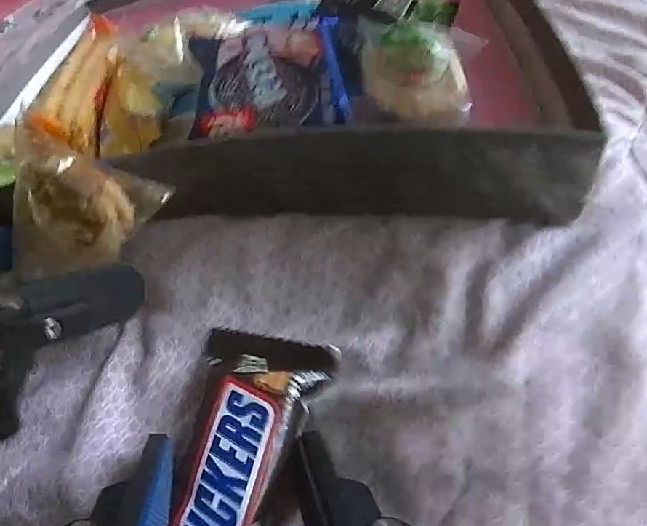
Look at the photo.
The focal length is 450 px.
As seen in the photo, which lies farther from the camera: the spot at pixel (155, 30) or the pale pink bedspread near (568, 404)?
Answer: the spot at pixel (155, 30)
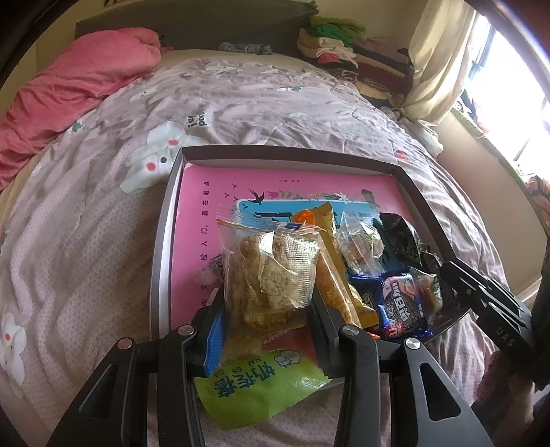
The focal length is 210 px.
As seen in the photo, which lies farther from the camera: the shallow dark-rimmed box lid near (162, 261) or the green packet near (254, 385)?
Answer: the shallow dark-rimmed box lid
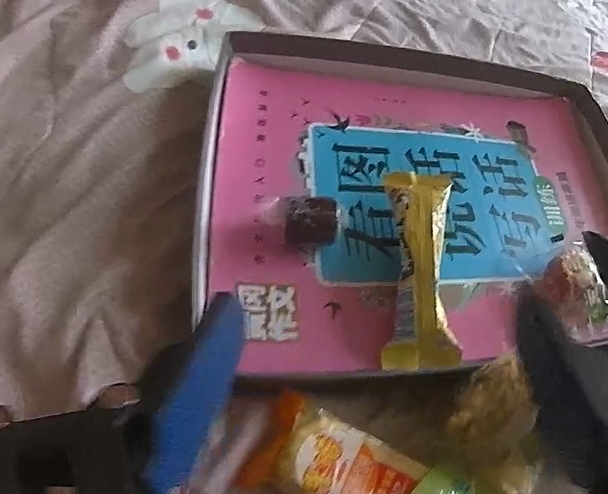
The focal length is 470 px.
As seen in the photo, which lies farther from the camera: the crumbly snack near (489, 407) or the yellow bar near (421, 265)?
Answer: the yellow bar
